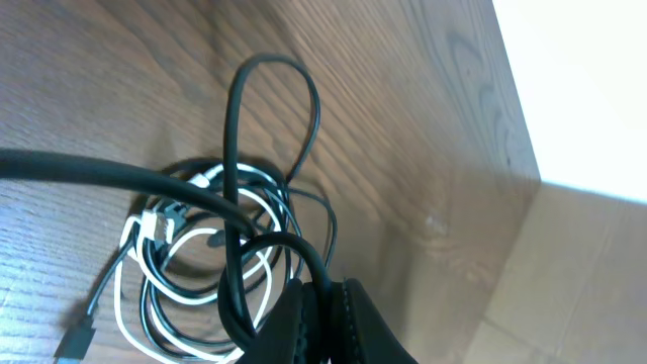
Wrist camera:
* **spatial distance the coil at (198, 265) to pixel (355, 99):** 20.2 cm
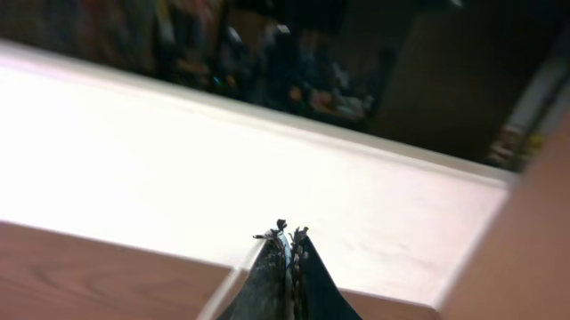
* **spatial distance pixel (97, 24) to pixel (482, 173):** 80.8 cm
